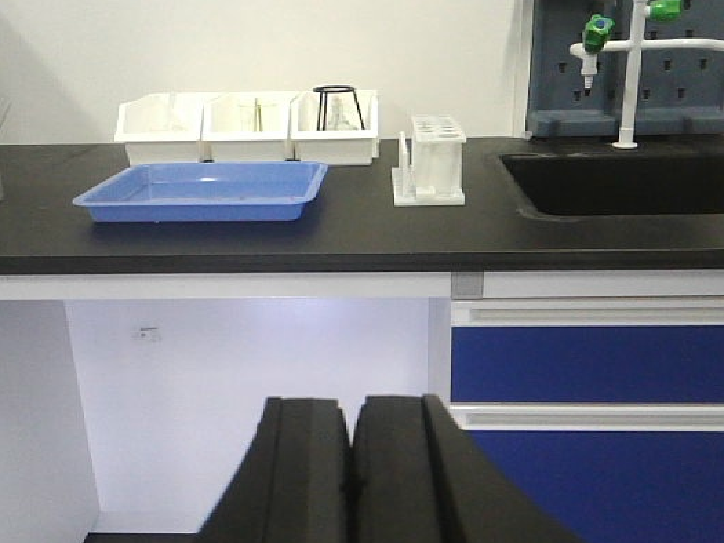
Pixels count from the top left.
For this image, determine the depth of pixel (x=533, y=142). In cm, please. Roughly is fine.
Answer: 137 centimeters
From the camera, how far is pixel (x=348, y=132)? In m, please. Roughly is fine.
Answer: 1.20 meters
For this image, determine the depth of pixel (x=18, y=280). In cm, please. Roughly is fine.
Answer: 82 centimeters
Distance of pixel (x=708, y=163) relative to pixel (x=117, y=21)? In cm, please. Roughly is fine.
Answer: 120 centimeters
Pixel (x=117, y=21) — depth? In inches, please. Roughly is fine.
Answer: 56 inches
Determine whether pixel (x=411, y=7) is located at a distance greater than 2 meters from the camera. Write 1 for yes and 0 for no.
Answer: 0
